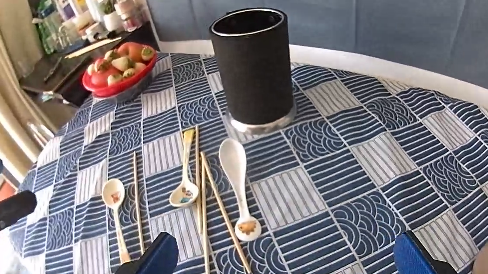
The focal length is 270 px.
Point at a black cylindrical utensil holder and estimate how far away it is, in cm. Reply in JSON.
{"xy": [250, 40], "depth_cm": 29.5}
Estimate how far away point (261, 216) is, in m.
0.316
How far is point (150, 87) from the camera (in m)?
0.509
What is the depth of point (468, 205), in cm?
29.4
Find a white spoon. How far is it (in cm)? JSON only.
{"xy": [233, 158], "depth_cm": 35.5}
